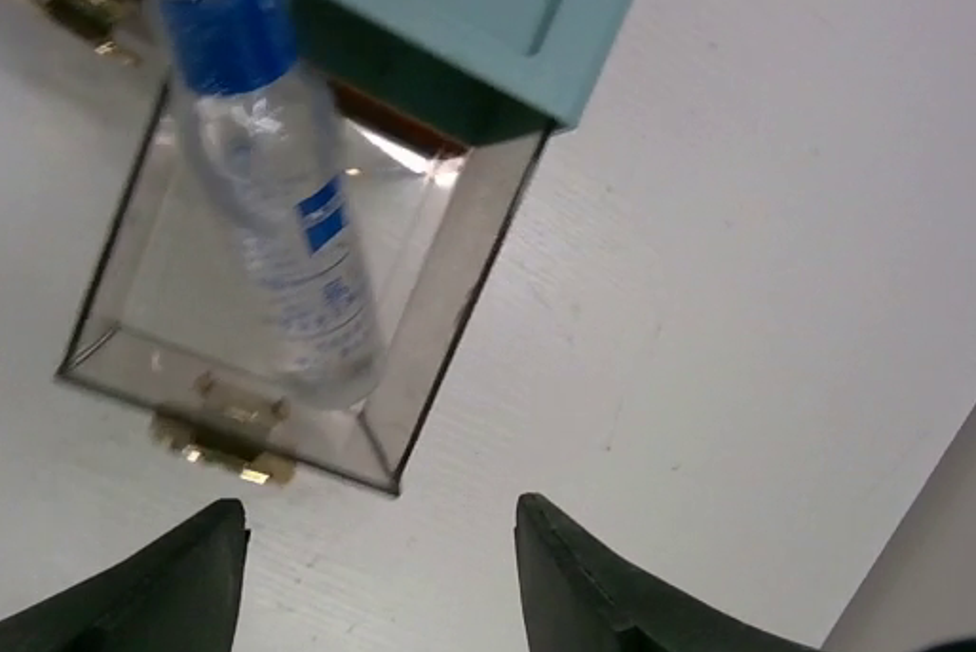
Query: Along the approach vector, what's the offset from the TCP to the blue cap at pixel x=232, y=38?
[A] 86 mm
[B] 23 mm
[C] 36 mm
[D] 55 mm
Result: [D]
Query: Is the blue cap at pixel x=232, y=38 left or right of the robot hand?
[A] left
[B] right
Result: [A]
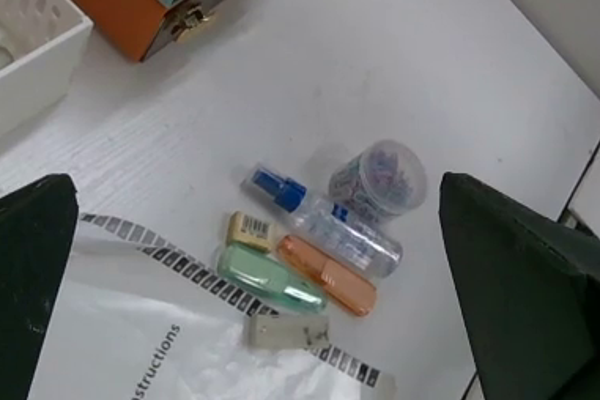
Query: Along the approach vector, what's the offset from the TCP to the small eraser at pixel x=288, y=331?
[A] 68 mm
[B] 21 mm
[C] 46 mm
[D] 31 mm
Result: [A]
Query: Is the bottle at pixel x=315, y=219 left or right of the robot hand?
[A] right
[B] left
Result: [A]
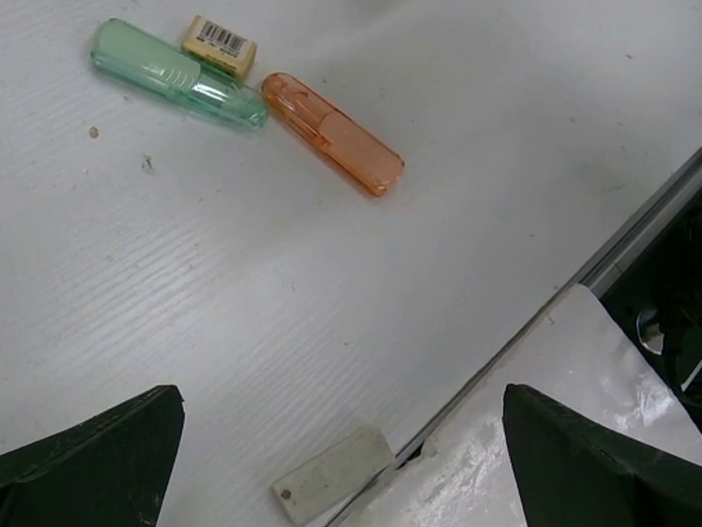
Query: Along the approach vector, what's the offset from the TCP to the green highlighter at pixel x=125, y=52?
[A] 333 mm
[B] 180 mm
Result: [B]
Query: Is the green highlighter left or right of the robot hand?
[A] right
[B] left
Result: [B]
